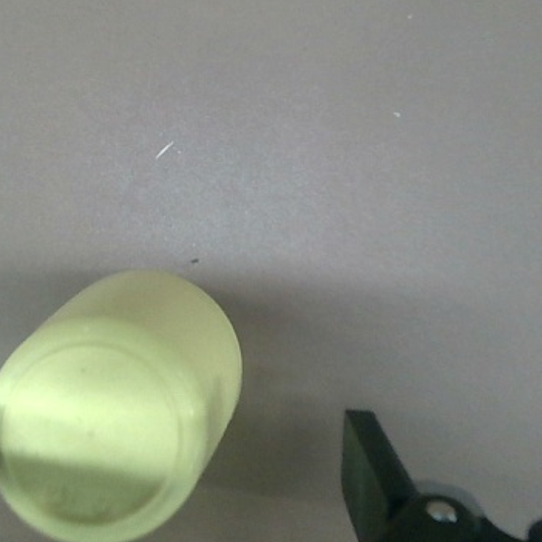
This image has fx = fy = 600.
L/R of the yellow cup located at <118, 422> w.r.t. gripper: left
